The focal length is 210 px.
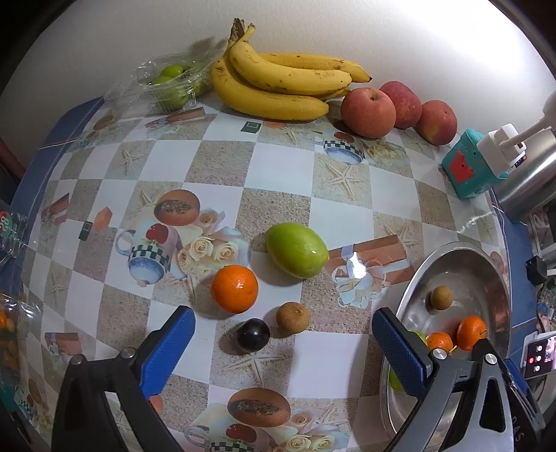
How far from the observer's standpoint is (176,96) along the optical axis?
216 millimetres

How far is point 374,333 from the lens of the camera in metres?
0.10

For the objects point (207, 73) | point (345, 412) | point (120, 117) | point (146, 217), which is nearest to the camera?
point (345, 412)

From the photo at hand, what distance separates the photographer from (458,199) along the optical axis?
23.1cm

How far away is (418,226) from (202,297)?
236 mm

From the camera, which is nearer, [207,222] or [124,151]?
[207,222]

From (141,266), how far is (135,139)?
185 millimetres

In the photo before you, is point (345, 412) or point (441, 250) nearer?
point (345, 412)

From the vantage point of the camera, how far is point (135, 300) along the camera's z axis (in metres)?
0.16

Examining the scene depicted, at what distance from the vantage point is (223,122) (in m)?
0.23

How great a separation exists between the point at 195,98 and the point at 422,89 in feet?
1.30

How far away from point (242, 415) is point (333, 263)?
0.16 meters

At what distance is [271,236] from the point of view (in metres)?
0.17

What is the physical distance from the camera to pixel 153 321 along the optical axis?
0.16 m

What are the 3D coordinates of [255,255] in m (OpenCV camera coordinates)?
(-0.022, 0.009, 0.185)

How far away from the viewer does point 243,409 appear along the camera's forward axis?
0.14 metres

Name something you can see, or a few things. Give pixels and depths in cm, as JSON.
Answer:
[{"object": "green fruit", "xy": [296, 255], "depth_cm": 15.4}, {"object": "small brown fruit", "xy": [293, 317], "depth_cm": 14.9}, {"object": "dark plum", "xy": [253, 336], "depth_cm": 14.1}]

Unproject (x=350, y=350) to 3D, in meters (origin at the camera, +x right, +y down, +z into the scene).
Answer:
(0.060, 0.092, 0.164)
